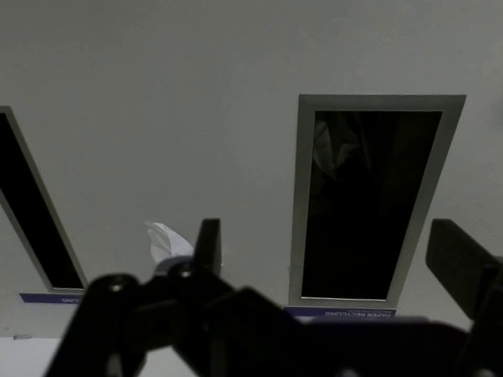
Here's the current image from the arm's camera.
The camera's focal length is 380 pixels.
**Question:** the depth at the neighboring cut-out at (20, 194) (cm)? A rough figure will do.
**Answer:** 48 centimetres

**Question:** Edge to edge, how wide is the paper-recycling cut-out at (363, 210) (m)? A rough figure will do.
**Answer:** 0.16 metres

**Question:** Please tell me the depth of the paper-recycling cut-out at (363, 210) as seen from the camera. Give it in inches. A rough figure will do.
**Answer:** 18 inches

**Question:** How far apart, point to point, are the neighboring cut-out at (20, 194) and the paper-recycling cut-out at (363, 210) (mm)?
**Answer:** 429 millimetres

